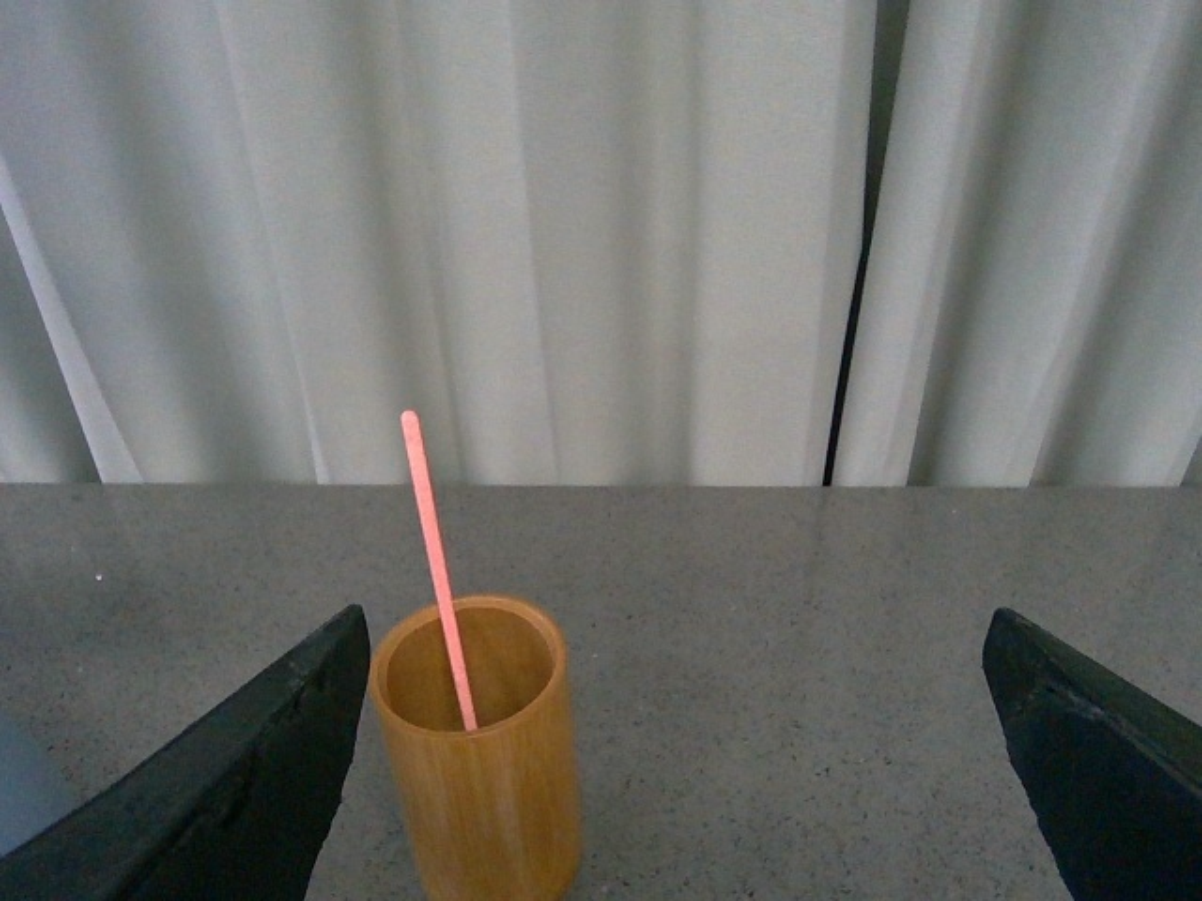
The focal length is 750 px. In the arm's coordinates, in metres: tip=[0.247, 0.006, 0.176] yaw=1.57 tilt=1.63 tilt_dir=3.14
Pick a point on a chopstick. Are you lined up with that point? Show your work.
Chopstick: at (434, 545)
Spot straight below the gripper: below the image
Error right in the image ~ -0.082 m
Error up in the image ~ 0.184 m
Image right, in the arm's axes = (cos(yaw), sin(yaw)) = (cos(1.57), sin(1.57)) = (0.001, 1.000)
Image up, in the arm's axes = (-sin(yaw), cos(yaw)) = (-1.000, 0.001)
Move = error right * image right + error up * image up = -0.082 * (0.001, 1.000) + 0.184 * (-1.000, 0.001) = (-0.184, -0.082) m
Goal = tip + move = (0.247, 0.006) + (-0.184, -0.082) = (0.063, -0.076) m
Length of the move = sqrt((-0.184)**2 + (-0.082)**2) = 0.201 m
Lined up (within 0.02 m)? 0.201 >= 0.02, so no
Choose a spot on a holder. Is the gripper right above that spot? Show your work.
Holder: at (479, 778)
Spot straight below the gripper: below the image
Error right in the image ~ -0.058 m
Error up in the image ~ 0.115 m
Image right, in the arm's axes = (cos(yaw), sin(yaw)) = (cos(1.57), sin(1.57)) = (0.001, 1.000)
Image up, in the arm's axes = (-sin(yaw), cos(yaw)) = (-1.000, 0.001)
Move = error right * image right + error up * image up = -0.058 * (0.001, 1.000) + 0.115 * (-1.000, 0.001) = (-0.115, -0.058) m
Goal = tip + move = (0.247, 0.006) + (-0.115, -0.058) = (0.132, -0.052) m
Length of the move = sqrt((-0.115)**2 + (-0.058)**2) = 0.129 m
Lined up (within 0.02 m)? 0.129 >= 0.02, so no
